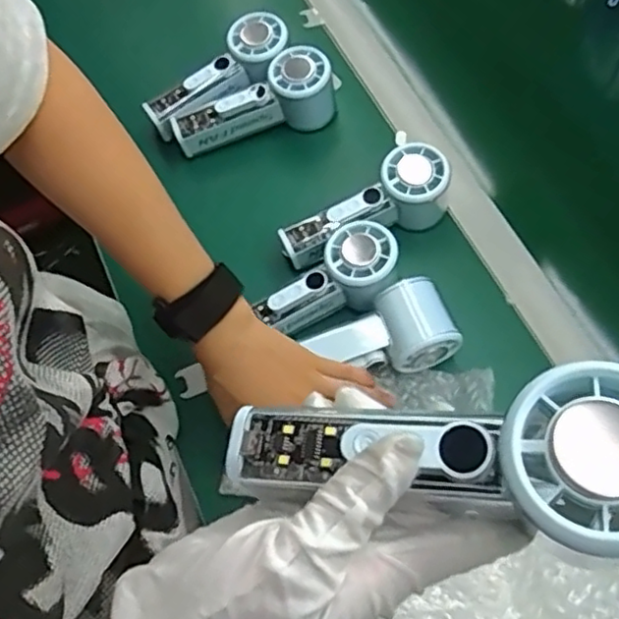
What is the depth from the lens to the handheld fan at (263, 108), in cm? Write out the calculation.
Edges: (171, 120), (332, 84)
Actual size parallel to the image plane ≈ 15.4 cm
Apparent size = √((332 - 171)² + (120 - 84)²) = 165 px
Focal length ≈ 650 px
Depth = focal length × actual size / apparent size = 650 × 15.4 / 165 = 60.7 cm
